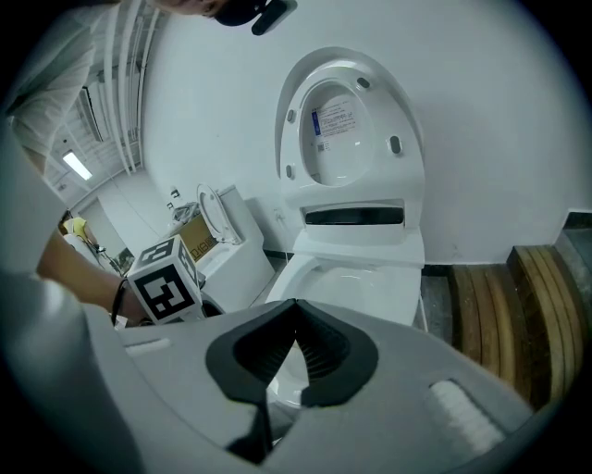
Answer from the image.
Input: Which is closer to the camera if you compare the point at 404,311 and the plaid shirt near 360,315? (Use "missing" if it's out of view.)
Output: missing
Input: From where the camera stands, is the point at 415,189 or the toilet lid near 354,120 closer? (Use "missing" if it's out of view.)
Output: The point at 415,189
